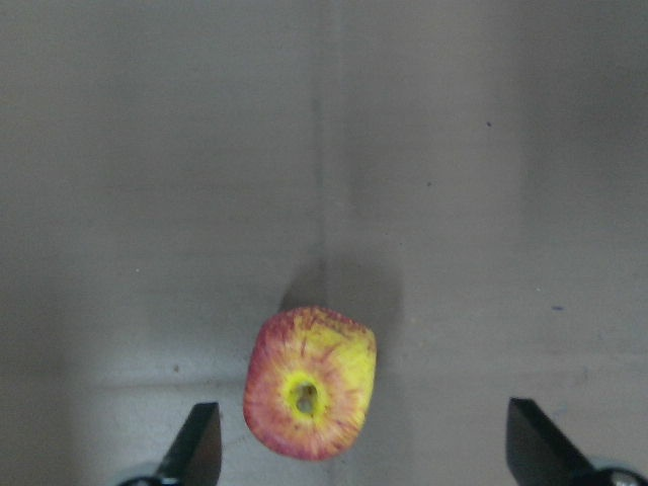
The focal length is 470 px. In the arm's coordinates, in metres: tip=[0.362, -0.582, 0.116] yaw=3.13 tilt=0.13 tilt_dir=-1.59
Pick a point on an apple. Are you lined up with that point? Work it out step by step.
Apple: pixel (309, 385)
Where the gripper would land: (354, 380)
Error right in the picture ~ -0.020 m
Error up in the picture ~ -0.004 m
Picture right, in the arm's axes = (cos(yaw), sin(yaw)) = (cos(3.13), sin(3.13)) = (-1.000, 0.012)
Picture up, in the arm's axes = (-sin(yaw), cos(yaw)) = (-0.012, -1.000)
Move = error right * picture right + error up * picture up = -0.020 * (-1.000, 0.012) + (-0.004) * (-0.012, -1.000) = (0.020, 0.004) m
Goal = tip + move = (0.362, -0.582) + (0.020, 0.004) = (0.382, -0.578) m
Length of the move = sqrt(0.020**2 + 0.004**2) = 0.02040 m
Lined up (within 0.02 m)? 0.02040 >= 0.02, so no
